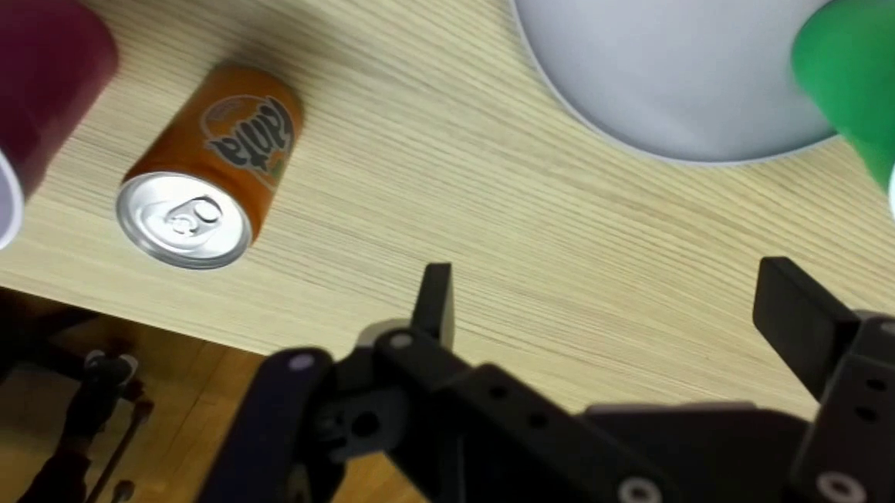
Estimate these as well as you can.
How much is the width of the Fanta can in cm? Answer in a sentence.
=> The span of the Fanta can from edge to edge is 5.6 centimetres.
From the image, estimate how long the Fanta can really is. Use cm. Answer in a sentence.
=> The actual length of the Fanta can is close to 11.1 centimetres.
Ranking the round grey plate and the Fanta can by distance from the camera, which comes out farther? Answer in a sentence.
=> Of the round grey plate and the Fanta can, the one with the larger depth is the round grey plate.
